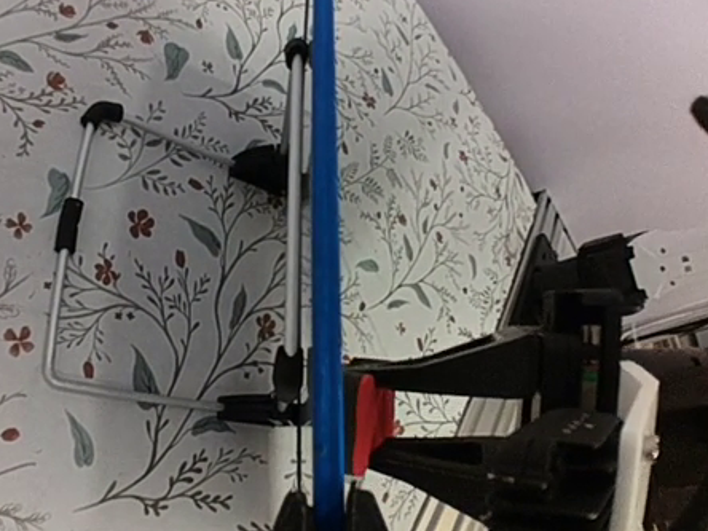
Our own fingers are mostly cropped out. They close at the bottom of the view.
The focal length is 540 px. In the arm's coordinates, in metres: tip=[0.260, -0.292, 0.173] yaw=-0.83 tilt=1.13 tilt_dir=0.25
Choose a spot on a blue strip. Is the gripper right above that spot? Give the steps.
Blue strip: pixel (326, 383)
Going straight down, the gripper lands at: (51, 482)
Gap right in the image ≈ -0.008 m (measured parallel to the ground, though from here the point appears right of the landing spot)
Gap up in the image ≈ 0.024 m
Image right, in the arm's axes = (cos(yaw), sin(yaw)) = (cos(-0.83), sin(-0.83)) = (0.675, -0.738)
Image up, in the arm's axes = (-sin(yaw), cos(yaw)) = (0.738, 0.675)
Move = gap right × image right + gap up × image up = -0.008 × (0.675, -0.738) + 0.024 × (0.738, 0.675) = (0.012, 0.022) m
Goal = tip + move = (0.260, -0.292) + (0.012, 0.022) = (0.272, -0.270) m
Length of the move = √(0.012² + 0.022²) = 0.025 m
Lined up (within 0.02 m)? 0.025 ≥ 0.02, so no
